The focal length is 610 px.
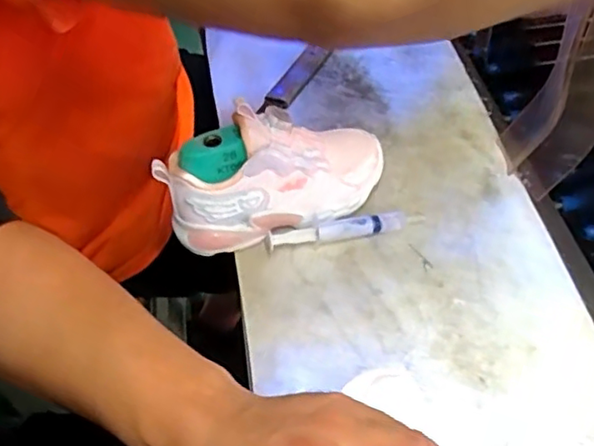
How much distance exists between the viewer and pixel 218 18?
0.33m

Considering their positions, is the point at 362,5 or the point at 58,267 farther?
the point at 58,267

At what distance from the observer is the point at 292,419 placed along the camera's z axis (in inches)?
12.36

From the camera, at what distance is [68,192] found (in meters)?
0.67

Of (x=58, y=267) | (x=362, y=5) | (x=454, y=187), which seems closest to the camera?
(x=362, y=5)

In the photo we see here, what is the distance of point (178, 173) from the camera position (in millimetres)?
494

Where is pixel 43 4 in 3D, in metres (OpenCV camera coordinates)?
(-0.150, -0.130, 0.379)

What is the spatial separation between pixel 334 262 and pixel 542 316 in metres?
0.17

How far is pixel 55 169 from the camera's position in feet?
2.06

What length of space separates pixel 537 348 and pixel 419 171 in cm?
20.8

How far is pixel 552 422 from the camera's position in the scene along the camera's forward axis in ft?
1.35

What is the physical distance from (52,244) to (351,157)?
25.6 cm

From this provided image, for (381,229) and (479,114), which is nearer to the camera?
(381,229)

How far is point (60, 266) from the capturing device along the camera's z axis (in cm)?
39.5

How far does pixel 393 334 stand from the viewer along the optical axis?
468 millimetres

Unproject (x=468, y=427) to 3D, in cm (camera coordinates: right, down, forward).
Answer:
(11.9, 14.2, 41.6)

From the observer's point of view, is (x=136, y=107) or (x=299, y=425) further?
(x=136, y=107)

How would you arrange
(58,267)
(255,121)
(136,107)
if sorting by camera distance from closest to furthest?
(58,267), (255,121), (136,107)

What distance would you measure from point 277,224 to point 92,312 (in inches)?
7.67

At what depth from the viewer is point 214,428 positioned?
316 mm

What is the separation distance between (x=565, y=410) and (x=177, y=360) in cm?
26.9

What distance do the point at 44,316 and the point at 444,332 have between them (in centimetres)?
28.2

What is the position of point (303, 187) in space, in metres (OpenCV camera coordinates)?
(0.006, -0.030, 0.523)
